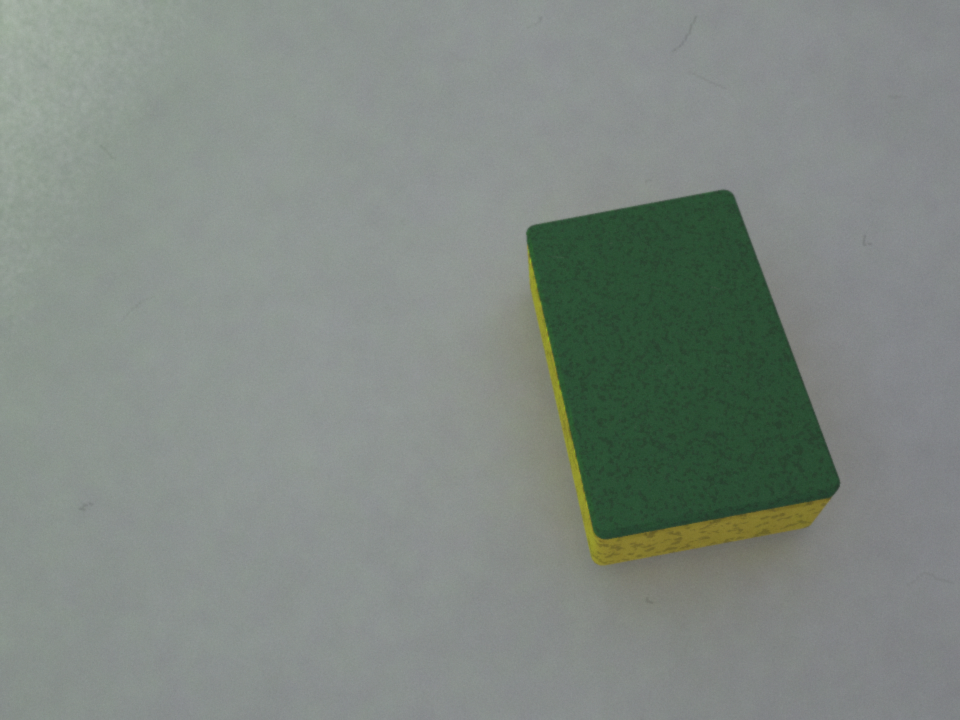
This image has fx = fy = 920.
(1) Say the depth of the sponge near (674,380).
Solution: 0.255 m.
(2) Guess how far the spot at pixel (627,413) is from the lens.
Solution: 0.251 m.
(3) What's the distance to the spot at pixel (556,410) from the camera position?
Solution: 0.290 m.
(4) Need depth of the spot at pixel (630,217) from the camera.
Solution: 0.281 m.
(5) Say how much deeper the spot at pixel (457,55) sits than the spot at pixel (599,239).
Solution: 0.085 m.
(6) Range to the spot at pixel (695,334)?
Solution: 0.261 m.
